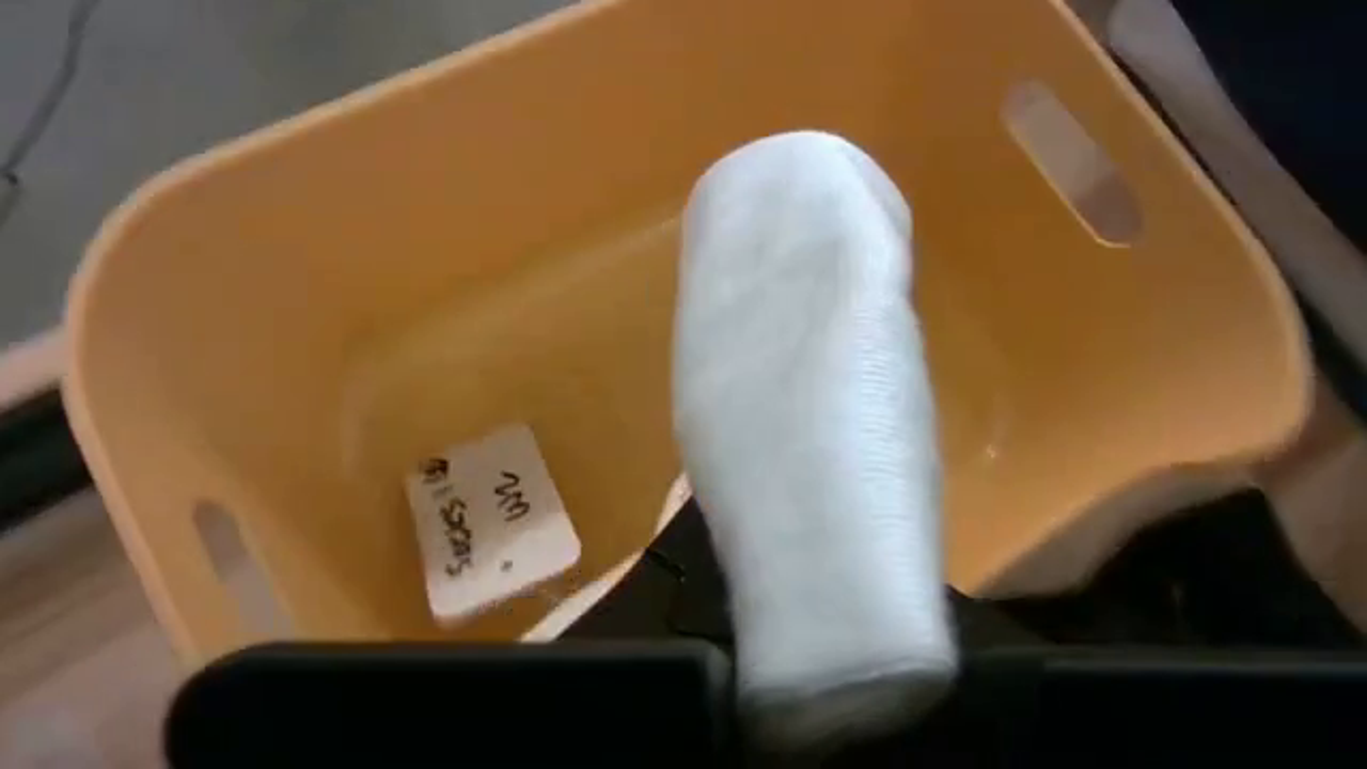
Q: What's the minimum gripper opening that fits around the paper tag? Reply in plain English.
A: It measures about 1.5 inches.
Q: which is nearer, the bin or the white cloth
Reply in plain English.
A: The nearer one is the white cloth.
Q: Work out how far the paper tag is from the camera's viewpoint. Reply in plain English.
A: It's about 7.2 inches away.
